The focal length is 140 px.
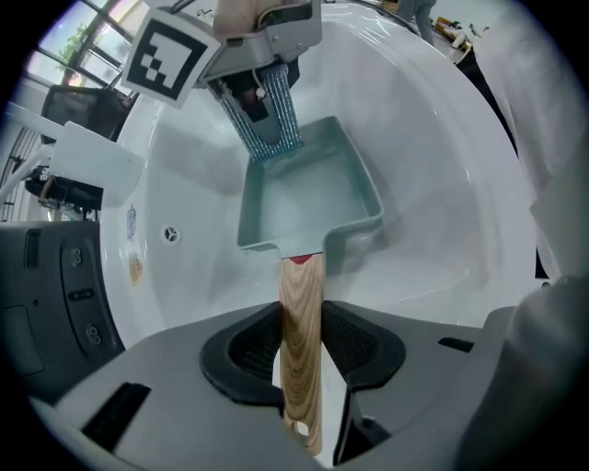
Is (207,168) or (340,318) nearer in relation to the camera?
(340,318)

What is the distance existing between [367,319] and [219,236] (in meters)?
0.224

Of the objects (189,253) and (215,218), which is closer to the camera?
(189,253)

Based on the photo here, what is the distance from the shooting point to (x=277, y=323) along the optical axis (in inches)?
3.57

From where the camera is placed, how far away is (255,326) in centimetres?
6.5

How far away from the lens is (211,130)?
0.715 ft

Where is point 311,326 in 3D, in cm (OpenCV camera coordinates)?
(1.0, 6.6, 8.9)

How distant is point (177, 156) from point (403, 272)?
33.2cm

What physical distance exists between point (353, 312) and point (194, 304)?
0.178 metres

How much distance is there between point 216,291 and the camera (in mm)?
169

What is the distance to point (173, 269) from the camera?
0.128m

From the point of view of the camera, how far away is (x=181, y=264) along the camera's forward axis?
0.457 ft

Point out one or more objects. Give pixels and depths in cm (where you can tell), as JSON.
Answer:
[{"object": "scrubber", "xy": [271, 119], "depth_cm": 13.0}, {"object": "rectangular teal pan", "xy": [309, 199]}]

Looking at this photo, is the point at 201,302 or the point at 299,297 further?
the point at 201,302

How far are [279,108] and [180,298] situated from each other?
0.256m

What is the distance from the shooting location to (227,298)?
0.163 meters

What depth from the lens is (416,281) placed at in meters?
0.115

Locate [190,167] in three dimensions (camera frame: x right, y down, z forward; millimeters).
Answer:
(-169, -105, 177)
